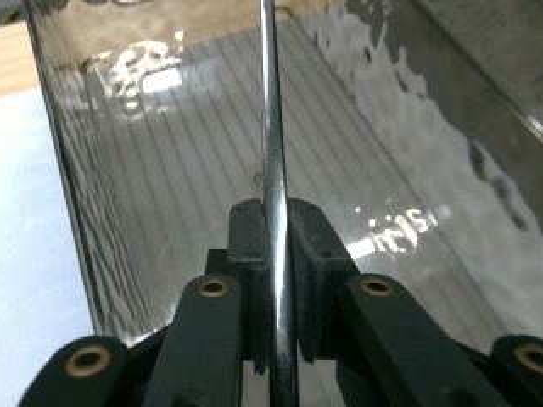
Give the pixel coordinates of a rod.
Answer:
(272, 128)

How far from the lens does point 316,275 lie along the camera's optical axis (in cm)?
7.7

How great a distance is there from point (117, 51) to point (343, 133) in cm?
15.5

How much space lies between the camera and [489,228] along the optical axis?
0.645 feet

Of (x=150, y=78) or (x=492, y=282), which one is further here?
(x=150, y=78)

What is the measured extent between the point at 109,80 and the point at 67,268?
122 mm

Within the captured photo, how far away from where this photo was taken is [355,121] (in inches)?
8.64

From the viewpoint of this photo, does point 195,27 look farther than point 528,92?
Yes

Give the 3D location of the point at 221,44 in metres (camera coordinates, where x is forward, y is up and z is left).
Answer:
(0.242, 0.105, 0.034)

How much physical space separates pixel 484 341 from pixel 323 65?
175 millimetres

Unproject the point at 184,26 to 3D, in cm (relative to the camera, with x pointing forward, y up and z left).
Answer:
(24.1, 11.8, 5.9)

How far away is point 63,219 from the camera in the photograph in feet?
0.592

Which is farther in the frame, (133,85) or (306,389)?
(133,85)

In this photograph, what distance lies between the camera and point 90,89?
0.220 m

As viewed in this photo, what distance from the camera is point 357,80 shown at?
224 mm

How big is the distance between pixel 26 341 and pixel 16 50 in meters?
0.190

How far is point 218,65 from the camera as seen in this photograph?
0.234m

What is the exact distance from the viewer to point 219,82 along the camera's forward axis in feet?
0.746
